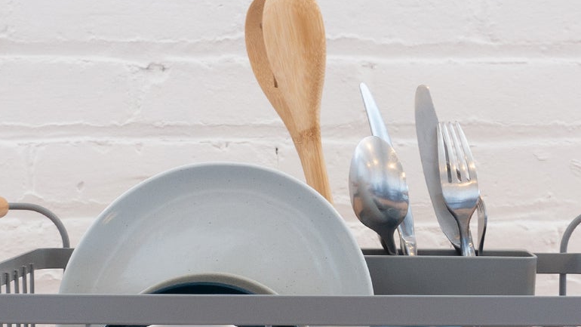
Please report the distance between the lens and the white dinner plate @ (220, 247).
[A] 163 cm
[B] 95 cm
B
